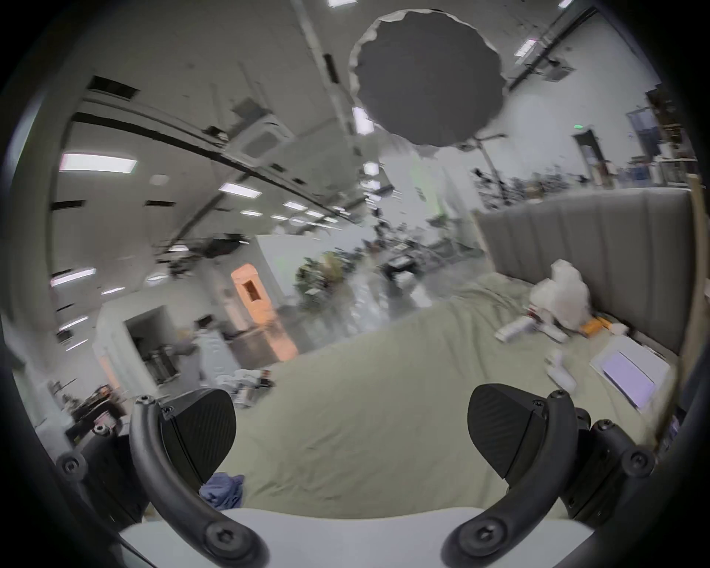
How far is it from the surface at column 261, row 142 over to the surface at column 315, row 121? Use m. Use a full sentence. The distance separating the surface at column 261, row 142 and the surface at column 315, row 121 is roughly 3.57 m.
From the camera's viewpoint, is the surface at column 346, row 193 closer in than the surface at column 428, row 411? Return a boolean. False
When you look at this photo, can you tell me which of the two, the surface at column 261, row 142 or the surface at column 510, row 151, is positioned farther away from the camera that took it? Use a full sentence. Checking the surface at column 261, row 142 against the surface at column 510, row 151, the farther from the camera turns out to be the surface at column 510, row 151.
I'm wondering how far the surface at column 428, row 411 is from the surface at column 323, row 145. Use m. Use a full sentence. The segment joining the surface at column 323, row 145 and the surface at column 428, row 411 has a length of 8.13 m.
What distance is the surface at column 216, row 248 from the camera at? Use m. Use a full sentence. In camera coordinates, the surface at column 216, row 248 has a depth of 6.38 m.
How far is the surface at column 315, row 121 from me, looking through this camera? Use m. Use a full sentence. The camera is separated from the surface at column 315, row 121 by 5.15 m.
